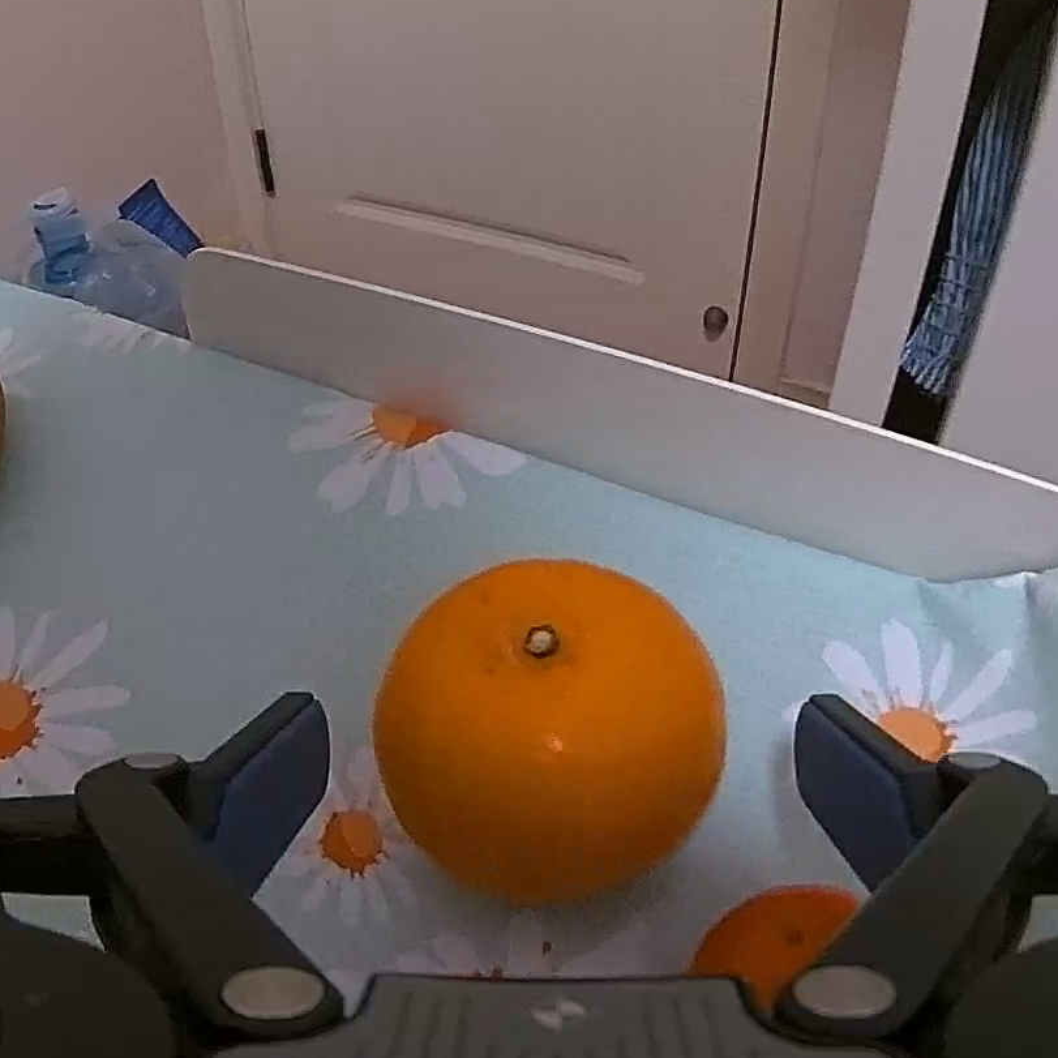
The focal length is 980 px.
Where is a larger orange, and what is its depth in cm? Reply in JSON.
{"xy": [549, 727], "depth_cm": 14.5}
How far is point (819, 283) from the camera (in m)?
1.166
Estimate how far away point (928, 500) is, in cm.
20.2
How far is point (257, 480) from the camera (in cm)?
24.1
